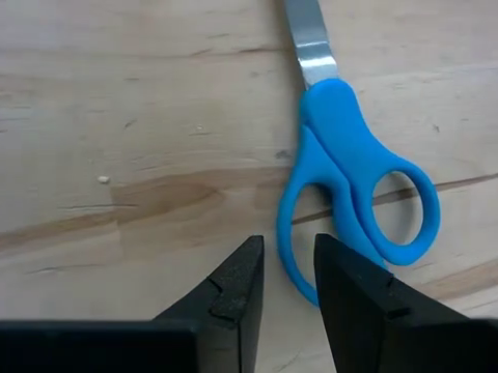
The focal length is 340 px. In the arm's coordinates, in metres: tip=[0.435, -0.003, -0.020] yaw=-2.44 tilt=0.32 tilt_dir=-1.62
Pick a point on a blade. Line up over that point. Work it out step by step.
Blade: pixel (315, 60)
Going straight down, the gripper lands at: (289, 248)
Offset right in the picture ≈ 0.007 m
Offset up in the picture ≈ 0.059 m
Picture right, in the arm's axes = (cos(yaw), sin(yaw)) = (cos(-2.44), sin(-2.44)) = (-0.764, -0.645)
Picture up, in the arm's axes = (-sin(yaw), cos(yaw)) = (0.645, -0.764)
Move = offset right * picture right + offset up * picture up = 0.007 * (-0.764, -0.645) + 0.059 * (0.645, -0.764) = (0.033, -0.050) m
Goal = tip + move = (0.435, -0.003) + (0.033, -0.050) = (0.468, -0.053) m
Distance to move = sqrt(0.033^2 + (-0.050)^2) = 0.060 m
Lined up before the move (within 0.02 m)? 0.060 >= 0.02, so no
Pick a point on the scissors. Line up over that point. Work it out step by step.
Scissors: pixel (346, 161)
Going straight down, the gripper lands at: (289, 248)
Offset right in the picture ≈ 0.017 m
Offset up in the picture ≈ 0.029 m
Picture right, in the arm's axes = (cos(yaw), sin(yaw)) = (cos(-2.44), sin(-2.44)) = (-0.764, -0.645)
Picture up, in the arm's axes = (-sin(yaw), cos(yaw)) = (0.645, -0.764)
Move = offset right * picture right + offset up * picture up = 0.017 * (-0.764, -0.645) + 0.029 * (0.645, -0.764) = (0.006, -0.033) m
Goal = tip + move = (0.435, -0.003) + (0.006, -0.033) = (0.441, -0.036) m
Distance to move = sqrt(0.006^2 + (-0.033)^2) = 0.034 m
Lined up before the move (within 0.02 m)? 0.034 >= 0.02, so no
